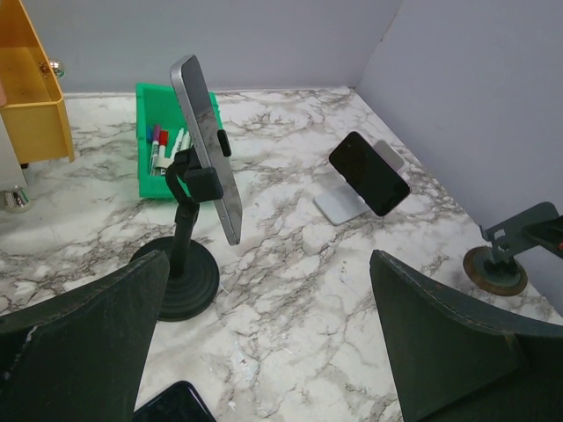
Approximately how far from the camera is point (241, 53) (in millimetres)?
681

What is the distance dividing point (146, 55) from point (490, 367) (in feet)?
2.19

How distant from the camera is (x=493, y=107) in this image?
27.02 inches

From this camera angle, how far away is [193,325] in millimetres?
408

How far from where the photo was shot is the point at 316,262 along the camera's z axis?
0.53 meters

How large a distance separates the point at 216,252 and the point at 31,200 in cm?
24.0

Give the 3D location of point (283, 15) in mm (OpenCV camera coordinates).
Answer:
(-1, -386, 660)

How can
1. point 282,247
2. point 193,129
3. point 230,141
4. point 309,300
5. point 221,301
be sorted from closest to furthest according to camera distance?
point 193,129 < point 221,301 < point 309,300 < point 282,247 < point 230,141

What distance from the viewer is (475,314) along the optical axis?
79mm

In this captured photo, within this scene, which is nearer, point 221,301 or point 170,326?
point 170,326

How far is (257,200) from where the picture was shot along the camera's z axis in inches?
22.11

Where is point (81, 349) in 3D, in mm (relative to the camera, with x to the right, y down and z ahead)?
(-50, 33, 85)

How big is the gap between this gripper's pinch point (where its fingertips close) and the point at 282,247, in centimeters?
37.4

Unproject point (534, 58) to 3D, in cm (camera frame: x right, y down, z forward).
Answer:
(45.1, -28.3, 61.6)

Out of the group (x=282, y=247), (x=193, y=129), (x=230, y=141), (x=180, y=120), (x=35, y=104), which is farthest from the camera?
(x=230, y=141)

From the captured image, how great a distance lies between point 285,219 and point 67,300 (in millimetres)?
473

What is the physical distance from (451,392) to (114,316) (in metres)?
0.09

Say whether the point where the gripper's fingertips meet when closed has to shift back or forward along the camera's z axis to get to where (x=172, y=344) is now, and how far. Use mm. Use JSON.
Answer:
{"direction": "forward", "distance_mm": 238}

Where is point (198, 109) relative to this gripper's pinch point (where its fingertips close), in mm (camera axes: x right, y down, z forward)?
(-54, -93, 92)

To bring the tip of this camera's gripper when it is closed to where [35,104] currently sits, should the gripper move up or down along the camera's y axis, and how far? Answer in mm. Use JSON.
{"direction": "up", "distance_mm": 119}

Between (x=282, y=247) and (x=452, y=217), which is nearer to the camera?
(x=282, y=247)

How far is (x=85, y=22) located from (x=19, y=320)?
22.67 inches

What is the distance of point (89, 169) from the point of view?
49.0 centimetres

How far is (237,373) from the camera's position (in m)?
0.39

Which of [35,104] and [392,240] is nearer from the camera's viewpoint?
[35,104]

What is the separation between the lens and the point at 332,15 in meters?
0.72

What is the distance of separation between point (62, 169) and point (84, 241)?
125 millimetres
